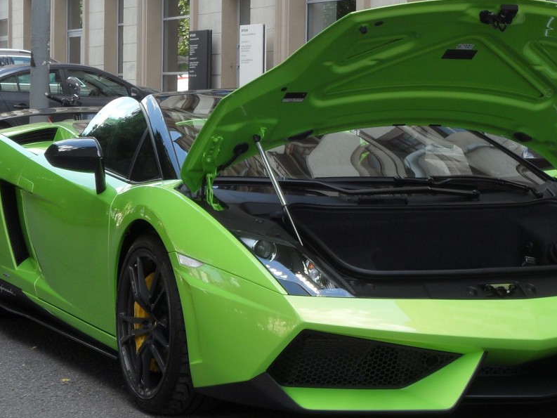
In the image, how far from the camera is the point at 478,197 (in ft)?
15.9

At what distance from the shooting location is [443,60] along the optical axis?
425 centimetres

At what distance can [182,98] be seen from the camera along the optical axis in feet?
17.4

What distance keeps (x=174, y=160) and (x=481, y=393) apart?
1518 millimetres

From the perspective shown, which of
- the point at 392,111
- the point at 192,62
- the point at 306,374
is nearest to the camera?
the point at 306,374

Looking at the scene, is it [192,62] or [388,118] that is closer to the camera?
[388,118]

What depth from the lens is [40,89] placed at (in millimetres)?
13196

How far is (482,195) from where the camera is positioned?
4.90 m

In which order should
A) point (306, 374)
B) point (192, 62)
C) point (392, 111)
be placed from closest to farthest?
point (306, 374)
point (392, 111)
point (192, 62)

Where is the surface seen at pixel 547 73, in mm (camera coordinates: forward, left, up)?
(4415, -1019, 514)

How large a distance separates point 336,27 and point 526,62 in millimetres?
934

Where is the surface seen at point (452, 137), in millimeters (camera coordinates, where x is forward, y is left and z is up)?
(5259, -783, 322)

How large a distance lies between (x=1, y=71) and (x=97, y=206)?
1211 centimetres

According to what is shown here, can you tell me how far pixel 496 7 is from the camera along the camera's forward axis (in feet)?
13.0

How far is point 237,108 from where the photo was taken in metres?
4.08

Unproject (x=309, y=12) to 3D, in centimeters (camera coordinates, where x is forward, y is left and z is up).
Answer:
(1993, -52, 333)

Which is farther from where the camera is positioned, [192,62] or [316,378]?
[192,62]

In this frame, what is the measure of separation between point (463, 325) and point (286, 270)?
608 mm

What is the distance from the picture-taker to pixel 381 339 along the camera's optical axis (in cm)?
373

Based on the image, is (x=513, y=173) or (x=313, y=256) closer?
(x=313, y=256)

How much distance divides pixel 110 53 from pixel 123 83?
1132 cm

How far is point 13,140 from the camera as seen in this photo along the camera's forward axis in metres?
6.01

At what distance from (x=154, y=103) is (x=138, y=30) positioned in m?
20.1
